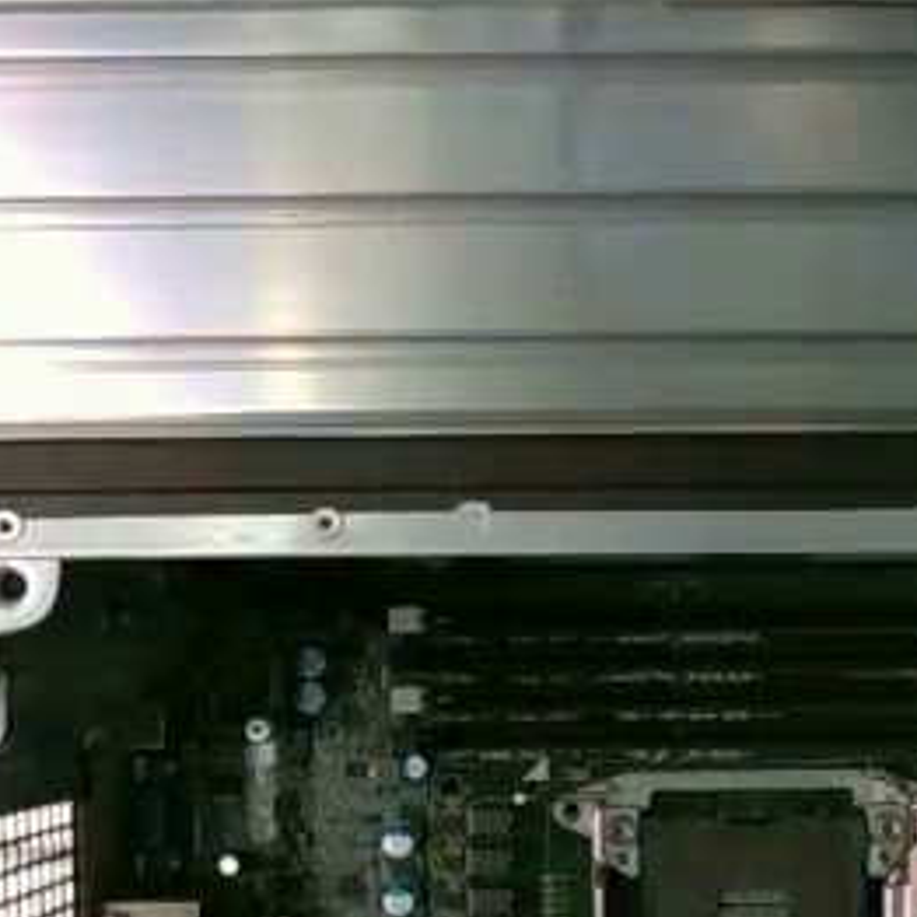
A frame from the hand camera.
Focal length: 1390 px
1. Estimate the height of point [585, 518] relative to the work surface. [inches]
6.5
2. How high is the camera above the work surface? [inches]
15.0
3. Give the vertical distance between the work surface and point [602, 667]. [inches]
0.7
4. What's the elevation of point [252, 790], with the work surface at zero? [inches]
0.7
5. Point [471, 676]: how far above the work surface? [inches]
0.8
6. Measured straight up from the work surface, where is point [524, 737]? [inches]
0.7
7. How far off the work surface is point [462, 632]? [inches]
0.9
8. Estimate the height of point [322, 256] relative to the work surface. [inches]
0.0
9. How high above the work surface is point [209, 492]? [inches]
6.6
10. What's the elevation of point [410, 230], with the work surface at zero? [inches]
0.0
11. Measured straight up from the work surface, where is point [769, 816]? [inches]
0.6
